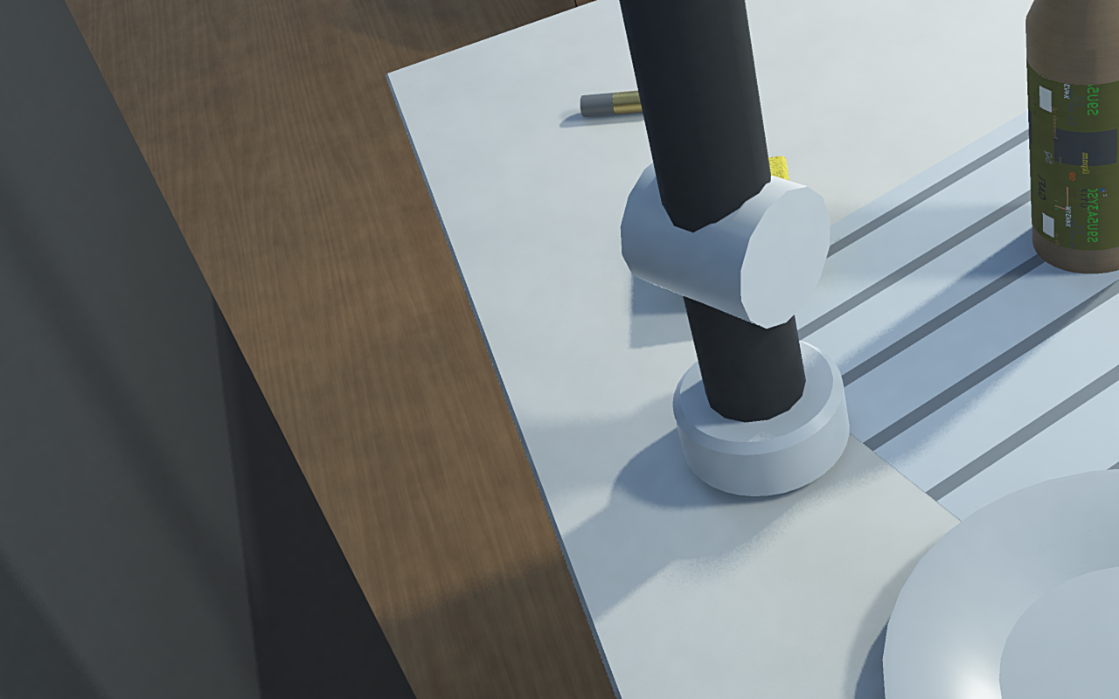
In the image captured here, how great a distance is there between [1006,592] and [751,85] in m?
0.227

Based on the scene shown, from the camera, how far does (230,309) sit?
6.980 feet

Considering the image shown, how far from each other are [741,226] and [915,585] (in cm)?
16.2

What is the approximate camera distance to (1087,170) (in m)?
0.677

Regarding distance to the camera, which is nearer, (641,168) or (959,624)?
(959,624)

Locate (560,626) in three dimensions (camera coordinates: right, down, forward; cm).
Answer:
(0.1, 29.6, 153.1)

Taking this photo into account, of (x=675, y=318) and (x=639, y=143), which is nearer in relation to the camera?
(x=675, y=318)

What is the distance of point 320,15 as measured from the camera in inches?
111.09

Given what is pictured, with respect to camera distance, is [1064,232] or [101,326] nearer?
[1064,232]

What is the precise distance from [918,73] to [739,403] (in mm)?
347

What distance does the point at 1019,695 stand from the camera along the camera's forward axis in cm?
54.4

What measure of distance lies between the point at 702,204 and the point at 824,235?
2.48 inches

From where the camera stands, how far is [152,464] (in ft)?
2.496

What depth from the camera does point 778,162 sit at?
0.796 meters

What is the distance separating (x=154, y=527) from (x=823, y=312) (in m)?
0.356

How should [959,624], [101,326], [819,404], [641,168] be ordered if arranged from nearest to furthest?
[959,624]
[819,404]
[101,326]
[641,168]

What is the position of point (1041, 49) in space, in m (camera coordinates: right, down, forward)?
(0.219, -0.136, 0.651)

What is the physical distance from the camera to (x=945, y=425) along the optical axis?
0.663 metres

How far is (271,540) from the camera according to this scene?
1012 millimetres

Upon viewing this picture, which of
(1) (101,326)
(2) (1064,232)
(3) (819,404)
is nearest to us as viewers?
(3) (819,404)

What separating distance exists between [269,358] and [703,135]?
1.539 meters

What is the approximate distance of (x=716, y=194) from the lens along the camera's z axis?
0.565 meters

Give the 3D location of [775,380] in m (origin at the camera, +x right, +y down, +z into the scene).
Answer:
(0.095, 0.014, 0.630)
